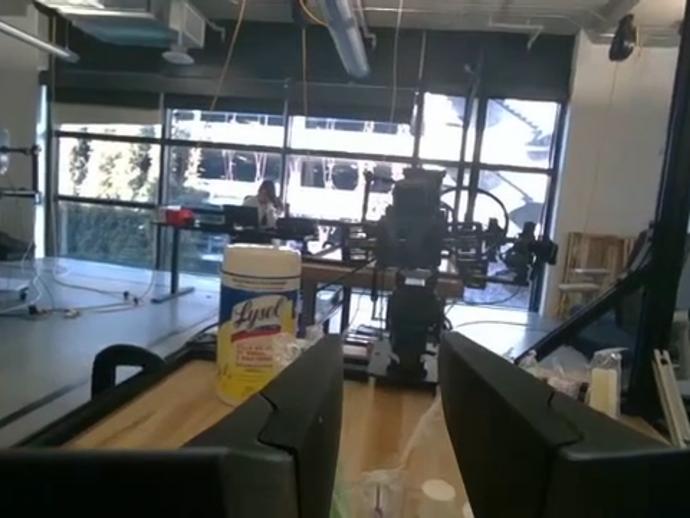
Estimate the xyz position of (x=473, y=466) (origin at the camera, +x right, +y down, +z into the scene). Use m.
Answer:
(0.024, 0.038, 0.084)

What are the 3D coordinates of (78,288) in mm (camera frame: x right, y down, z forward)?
(-2612, 290, 4576)

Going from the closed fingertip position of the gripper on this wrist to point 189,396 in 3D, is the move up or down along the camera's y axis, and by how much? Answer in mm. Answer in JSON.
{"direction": "down", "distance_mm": 173}

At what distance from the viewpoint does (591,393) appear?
13.05 inches

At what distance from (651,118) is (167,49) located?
477.7 centimetres

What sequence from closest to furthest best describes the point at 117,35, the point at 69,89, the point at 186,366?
the point at 186,366, the point at 117,35, the point at 69,89

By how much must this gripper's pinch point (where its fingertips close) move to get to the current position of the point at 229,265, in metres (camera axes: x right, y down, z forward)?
(-0.165, -0.011, 0.511)

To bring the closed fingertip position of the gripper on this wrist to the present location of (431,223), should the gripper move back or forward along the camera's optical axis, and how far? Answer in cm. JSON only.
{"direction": "forward", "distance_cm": 48.9}

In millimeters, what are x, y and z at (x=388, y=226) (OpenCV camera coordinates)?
(57, -42, 604)

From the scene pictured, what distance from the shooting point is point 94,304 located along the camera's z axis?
4.187m

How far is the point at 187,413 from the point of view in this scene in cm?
60.0

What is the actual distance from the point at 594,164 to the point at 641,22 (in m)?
1.226

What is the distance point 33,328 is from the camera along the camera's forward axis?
3.491m

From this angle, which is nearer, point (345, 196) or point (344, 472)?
point (344, 472)

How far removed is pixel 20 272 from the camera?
4519 mm

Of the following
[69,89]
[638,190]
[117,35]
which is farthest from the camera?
[69,89]

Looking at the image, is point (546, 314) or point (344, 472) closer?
point (344, 472)

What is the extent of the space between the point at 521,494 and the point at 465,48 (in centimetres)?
507.0

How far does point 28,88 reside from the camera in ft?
16.473

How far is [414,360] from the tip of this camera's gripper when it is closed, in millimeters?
663

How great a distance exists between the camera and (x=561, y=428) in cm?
6.2

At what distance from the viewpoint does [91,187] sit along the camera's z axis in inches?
205.19

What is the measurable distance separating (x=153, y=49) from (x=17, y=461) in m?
5.814

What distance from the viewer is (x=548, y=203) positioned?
15.048 ft

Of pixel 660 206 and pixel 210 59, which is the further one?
pixel 210 59

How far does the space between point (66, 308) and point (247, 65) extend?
292.8 centimetres

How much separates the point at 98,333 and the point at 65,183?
256.9 centimetres
